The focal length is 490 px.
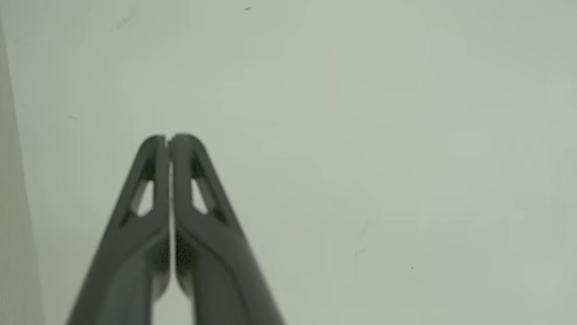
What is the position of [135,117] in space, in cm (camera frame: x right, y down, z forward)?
(-22.6, -6.6, 72.4)

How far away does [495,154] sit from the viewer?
0.904m

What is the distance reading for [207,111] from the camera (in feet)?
2.447

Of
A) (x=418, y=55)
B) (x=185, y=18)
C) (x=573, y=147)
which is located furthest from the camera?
(x=573, y=147)

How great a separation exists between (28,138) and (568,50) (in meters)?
0.810

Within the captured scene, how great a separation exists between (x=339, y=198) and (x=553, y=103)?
0.350m

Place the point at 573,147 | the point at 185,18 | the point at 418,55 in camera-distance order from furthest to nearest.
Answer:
1. the point at 573,147
2. the point at 418,55
3. the point at 185,18

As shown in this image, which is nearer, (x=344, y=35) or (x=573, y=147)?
(x=344, y=35)

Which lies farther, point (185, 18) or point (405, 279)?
point (405, 279)

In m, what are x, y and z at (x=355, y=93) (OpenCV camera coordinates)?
(0.099, -0.104, 0.781)

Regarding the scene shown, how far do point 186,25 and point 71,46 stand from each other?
0.165m

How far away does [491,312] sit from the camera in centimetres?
116.3

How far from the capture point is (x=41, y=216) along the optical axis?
792 millimetres

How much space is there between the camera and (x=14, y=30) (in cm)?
59.8

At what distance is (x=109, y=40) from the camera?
0.644 metres

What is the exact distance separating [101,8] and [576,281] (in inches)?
40.86

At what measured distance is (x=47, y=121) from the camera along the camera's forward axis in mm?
695

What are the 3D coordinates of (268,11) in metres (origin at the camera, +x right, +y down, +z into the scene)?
(-0.023, -0.206, 0.676)

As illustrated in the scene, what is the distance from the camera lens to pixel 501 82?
82.2 centimetres

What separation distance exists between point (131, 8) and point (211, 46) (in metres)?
0.125

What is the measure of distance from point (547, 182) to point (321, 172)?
385mm

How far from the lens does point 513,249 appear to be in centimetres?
105.2
